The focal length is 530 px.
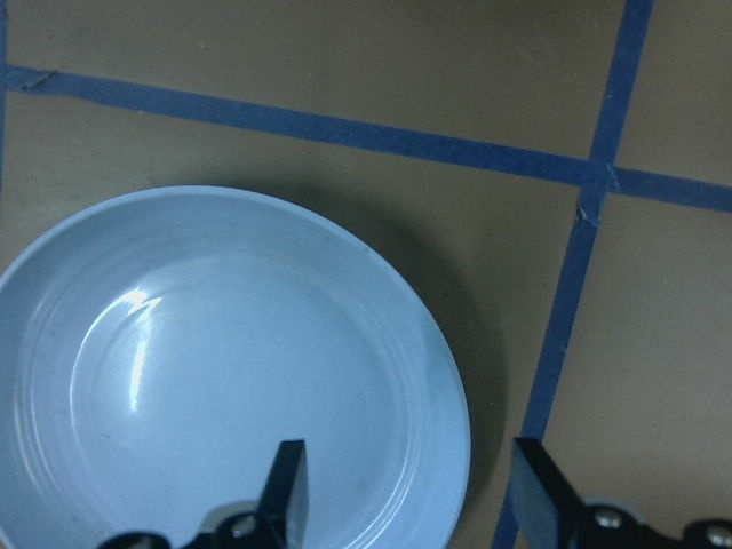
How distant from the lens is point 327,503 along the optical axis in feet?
0.76

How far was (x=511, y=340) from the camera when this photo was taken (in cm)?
21.5

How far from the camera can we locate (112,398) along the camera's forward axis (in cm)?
22.5

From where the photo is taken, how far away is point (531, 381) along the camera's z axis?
218 mm

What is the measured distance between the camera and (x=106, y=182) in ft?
0.69

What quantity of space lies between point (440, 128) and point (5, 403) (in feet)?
0.69

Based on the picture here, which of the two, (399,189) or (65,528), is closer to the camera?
(399,189)

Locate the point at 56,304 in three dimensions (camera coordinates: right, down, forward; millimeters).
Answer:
(-127, 14, 212)

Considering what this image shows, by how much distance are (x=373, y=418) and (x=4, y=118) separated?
0.627 feet

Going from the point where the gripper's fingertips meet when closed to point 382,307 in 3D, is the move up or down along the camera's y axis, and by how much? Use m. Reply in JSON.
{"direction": "up", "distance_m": 0.046}

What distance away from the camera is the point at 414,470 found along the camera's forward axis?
0.22m

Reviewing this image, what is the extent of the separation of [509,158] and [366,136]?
55mm

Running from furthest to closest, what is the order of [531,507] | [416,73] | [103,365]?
1. [103,365]
2. [416,73]
3. [531,507]

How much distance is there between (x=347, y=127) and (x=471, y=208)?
0.06 m

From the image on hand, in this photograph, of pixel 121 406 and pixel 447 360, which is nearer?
pixel 447 360

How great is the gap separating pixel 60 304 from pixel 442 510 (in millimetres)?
174

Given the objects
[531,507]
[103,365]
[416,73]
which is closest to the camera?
[531,507]

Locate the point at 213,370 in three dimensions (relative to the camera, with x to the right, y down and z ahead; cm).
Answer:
(-6.7, 4.2, 22.1)

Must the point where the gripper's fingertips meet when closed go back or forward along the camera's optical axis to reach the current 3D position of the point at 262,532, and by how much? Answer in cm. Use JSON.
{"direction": "back", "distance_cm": 5.3}

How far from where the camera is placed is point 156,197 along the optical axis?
0.615 ft

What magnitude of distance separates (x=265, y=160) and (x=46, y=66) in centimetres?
9.2

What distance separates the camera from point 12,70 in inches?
8.04

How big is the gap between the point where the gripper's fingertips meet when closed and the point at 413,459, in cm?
6.3

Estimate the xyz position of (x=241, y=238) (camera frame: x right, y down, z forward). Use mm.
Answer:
(-50, -12, 203)

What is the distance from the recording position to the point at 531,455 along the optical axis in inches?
5.51

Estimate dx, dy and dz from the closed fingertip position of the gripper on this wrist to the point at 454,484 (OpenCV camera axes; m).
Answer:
(0.021, 0.023, 0.046)
